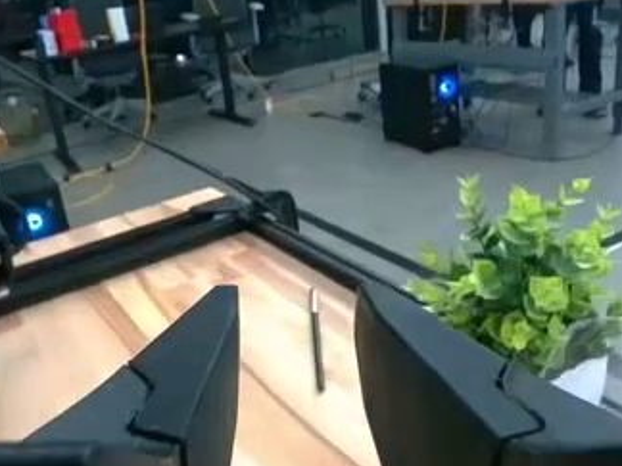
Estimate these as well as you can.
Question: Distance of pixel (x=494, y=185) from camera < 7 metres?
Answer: yes

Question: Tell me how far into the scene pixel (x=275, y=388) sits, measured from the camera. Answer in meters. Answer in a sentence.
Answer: The distance between the lens and pixel (x=275, y=388) is 0.48 metres.

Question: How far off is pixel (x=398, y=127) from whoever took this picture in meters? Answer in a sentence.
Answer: Pixel (x=398, y=127) appears at a camera distance of 3.74 metres.

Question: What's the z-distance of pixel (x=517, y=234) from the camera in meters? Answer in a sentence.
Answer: In this image, the depth of pixel (x=517, y=234) is roughly 0.34 metres.

